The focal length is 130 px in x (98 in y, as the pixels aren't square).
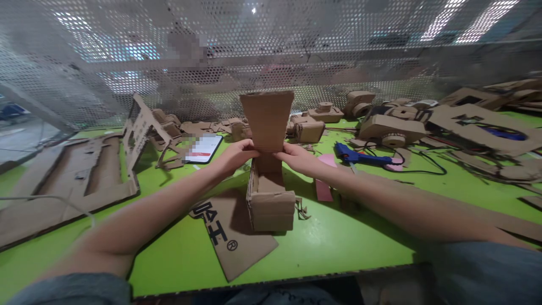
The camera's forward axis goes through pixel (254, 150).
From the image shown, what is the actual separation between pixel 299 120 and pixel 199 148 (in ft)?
1.132

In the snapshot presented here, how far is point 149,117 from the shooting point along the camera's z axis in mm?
322

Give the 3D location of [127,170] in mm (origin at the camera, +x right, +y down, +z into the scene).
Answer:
(-346, 71, 362)

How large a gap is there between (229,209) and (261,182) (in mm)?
96

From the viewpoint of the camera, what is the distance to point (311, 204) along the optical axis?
10.35 inches

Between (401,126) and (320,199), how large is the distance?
372 millimetres

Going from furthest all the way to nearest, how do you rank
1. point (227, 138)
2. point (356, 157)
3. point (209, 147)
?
point (227, 138) → point (209, 147) → point (356, 157)

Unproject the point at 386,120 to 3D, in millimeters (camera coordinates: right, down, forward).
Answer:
(383, -119, 386)

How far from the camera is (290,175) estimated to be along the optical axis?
32.7 centimetres

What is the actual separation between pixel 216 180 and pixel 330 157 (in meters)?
0.304

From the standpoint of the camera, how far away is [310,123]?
0.373m

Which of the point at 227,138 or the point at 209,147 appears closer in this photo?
the point at 209,147

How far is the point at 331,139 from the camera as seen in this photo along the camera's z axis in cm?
45.7

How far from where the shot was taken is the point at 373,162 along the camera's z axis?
13.26 inches

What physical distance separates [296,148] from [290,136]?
0.746ft

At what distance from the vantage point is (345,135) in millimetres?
473

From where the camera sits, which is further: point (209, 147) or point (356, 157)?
point (209, 147)

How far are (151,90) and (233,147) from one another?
1.544ft

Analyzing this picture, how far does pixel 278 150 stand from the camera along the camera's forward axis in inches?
10.76

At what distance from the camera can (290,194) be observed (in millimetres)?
167

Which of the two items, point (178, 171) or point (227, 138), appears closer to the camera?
point (178, 171)

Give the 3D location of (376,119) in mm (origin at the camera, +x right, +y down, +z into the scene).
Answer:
(358, -124, 391)

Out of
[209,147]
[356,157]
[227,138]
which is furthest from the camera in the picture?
[227,138]
